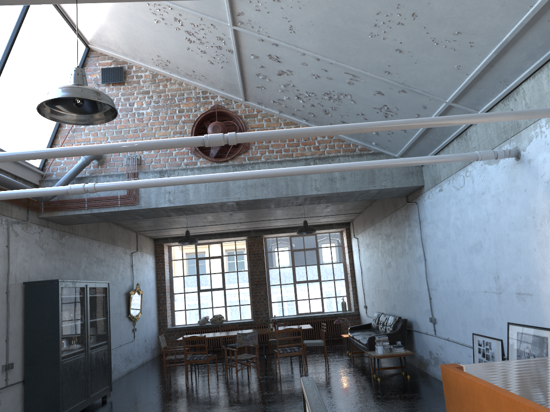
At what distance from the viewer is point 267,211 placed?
12.8 m

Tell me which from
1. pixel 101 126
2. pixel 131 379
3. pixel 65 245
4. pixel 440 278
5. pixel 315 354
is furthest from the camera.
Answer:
pixel 315 354

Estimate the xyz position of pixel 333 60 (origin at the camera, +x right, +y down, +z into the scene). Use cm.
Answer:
(75, -185, 606)

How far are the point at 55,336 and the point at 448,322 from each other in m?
6.29

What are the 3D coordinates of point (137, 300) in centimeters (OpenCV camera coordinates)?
(-393, 270, 1364)

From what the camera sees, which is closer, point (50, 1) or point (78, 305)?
point (50, 1)

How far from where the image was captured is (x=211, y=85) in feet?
28.0

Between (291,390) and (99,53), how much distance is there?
7.19m

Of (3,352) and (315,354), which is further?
(315,354)

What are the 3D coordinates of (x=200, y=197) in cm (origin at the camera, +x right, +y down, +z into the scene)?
(-132, -16, 837)

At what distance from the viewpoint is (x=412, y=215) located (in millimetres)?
9292

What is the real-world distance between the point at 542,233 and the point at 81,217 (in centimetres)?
733

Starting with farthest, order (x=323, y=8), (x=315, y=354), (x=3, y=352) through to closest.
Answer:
(x=315, y=354) > (x=3, y=352) > (x=323, y=8)

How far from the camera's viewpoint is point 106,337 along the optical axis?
9561 millimetres

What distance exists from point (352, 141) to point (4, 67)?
18.3 feet

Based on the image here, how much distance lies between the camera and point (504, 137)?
5516 millimetres

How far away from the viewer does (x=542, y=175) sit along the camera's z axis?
482 cm

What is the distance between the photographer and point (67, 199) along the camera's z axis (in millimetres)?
8336

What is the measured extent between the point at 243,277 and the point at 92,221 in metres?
8.67

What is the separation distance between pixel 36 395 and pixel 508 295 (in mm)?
6913

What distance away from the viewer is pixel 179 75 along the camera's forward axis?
8.65 metres

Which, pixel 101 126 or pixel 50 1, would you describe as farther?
pixel 101 126

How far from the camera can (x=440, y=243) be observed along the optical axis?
25.9 feet
